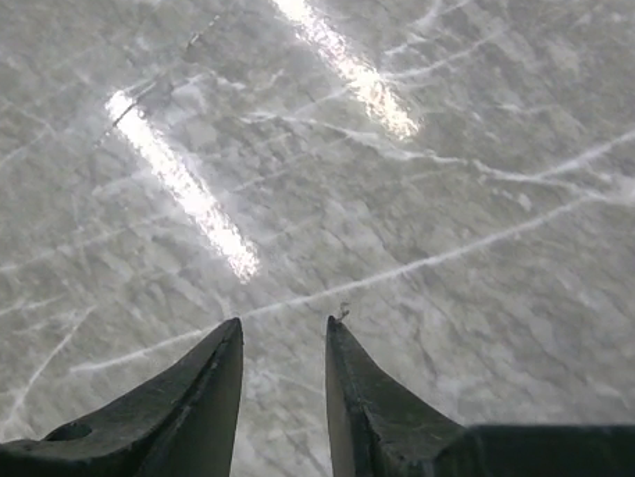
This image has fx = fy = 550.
Q1. Tell me how far it is between the point at x=249, y=15 and the point at x=339, y=92. Give it in centimeters.
A1. 7.2

Q2. How far away does the point at x=249, y=15 sit from the point where this was shot (centimeters)?
A2. 32.4

Q3. If I'm looking through this camera, how far away is the point at x=43, y=28 (centimeters)?
A3. 35.6

Q4. Estimate depth: the point at x=339, y=92. Give it in centimeters.
A4. 31.2

